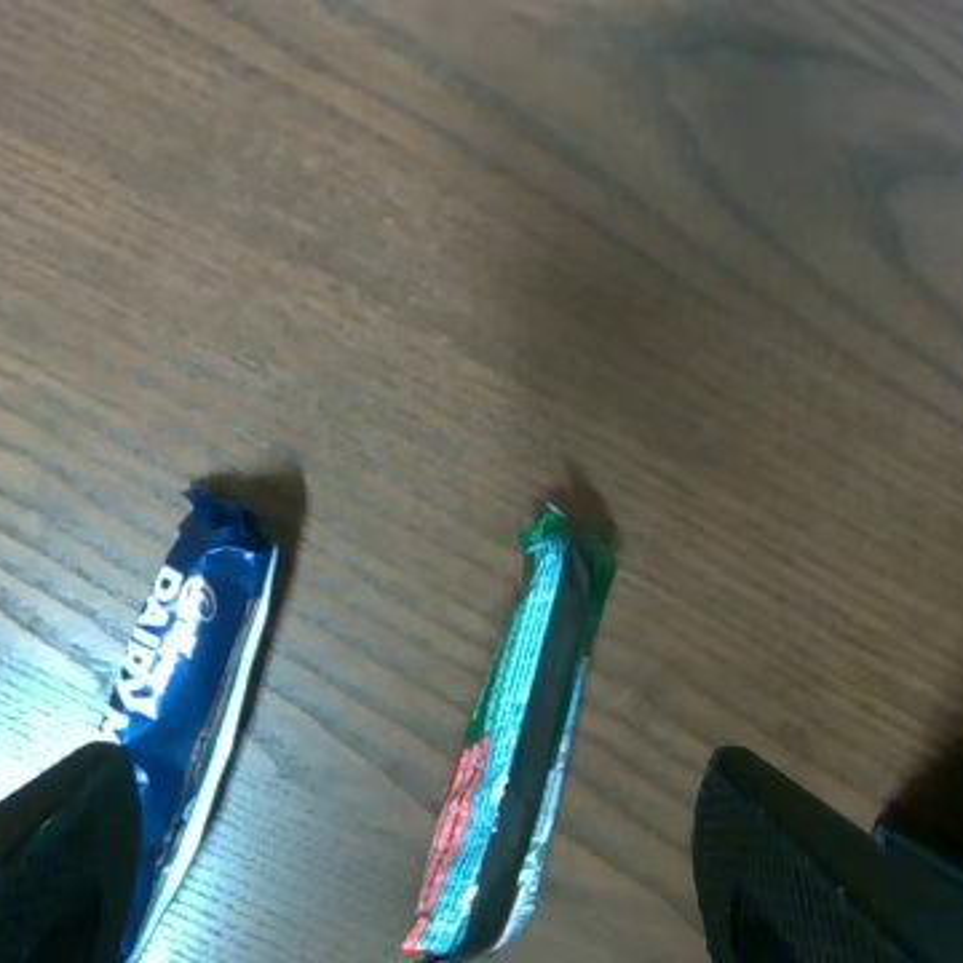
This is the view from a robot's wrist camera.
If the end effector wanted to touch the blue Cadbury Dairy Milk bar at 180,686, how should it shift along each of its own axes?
2.5 inches to the left, 3.3 inches down and 4.7 inches forward

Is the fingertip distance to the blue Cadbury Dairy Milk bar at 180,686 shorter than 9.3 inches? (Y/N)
Y

